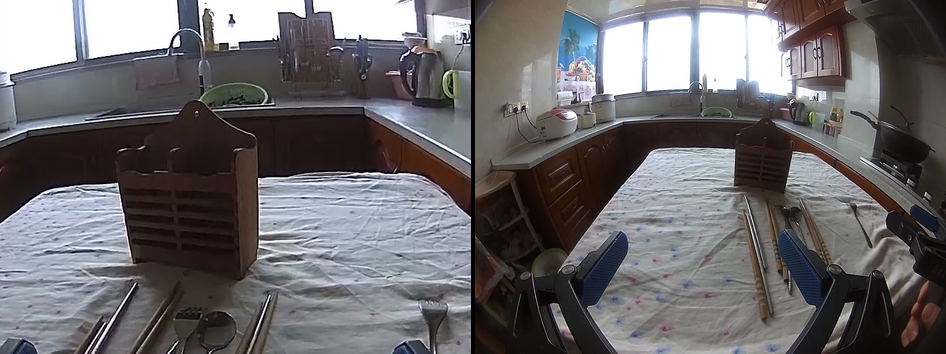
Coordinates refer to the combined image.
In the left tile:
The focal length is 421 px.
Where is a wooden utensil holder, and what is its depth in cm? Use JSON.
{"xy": [189, 193], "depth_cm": 44.2}
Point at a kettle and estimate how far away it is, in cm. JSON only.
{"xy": [425, 80], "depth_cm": 146.1}
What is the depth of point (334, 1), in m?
2.02
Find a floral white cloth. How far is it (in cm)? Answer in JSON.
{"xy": [340, 271], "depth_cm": 44.3}
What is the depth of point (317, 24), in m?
1.81
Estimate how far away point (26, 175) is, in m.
1.71
